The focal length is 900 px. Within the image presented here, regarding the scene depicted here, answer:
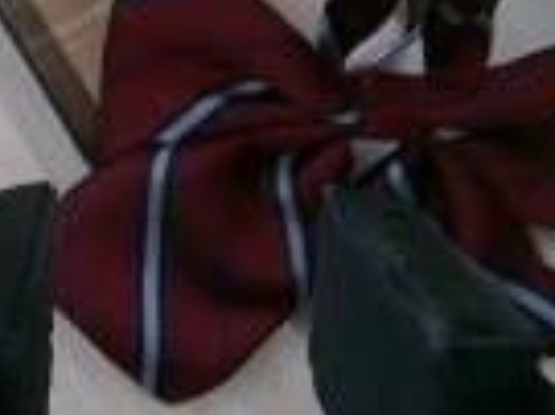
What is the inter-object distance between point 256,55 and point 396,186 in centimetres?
4.6

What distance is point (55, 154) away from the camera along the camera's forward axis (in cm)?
24.5

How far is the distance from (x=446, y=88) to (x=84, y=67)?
94 millimetres

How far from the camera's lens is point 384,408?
3.24 inches

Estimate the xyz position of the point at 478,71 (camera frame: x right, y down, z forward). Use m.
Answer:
(0.044, -0.031, 0.215)

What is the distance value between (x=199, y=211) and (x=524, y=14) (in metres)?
0.113

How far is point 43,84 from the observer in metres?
0.246

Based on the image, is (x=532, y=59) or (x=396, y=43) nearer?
(x=532, y=59)

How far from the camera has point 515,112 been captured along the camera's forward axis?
218 millimetres

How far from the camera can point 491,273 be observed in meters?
0.228

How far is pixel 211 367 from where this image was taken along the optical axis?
22.6 cm

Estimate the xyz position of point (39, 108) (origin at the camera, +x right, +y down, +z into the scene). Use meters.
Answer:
(-0.068, -0.028, 0.247)

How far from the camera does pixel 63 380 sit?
0.235 meters

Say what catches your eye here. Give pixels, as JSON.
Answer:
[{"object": "bow tie", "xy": [339, 162]}]

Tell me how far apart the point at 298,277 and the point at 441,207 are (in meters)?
0.038

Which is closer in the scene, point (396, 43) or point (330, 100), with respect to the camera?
point (330, 100)

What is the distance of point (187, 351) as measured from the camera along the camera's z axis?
223 mm
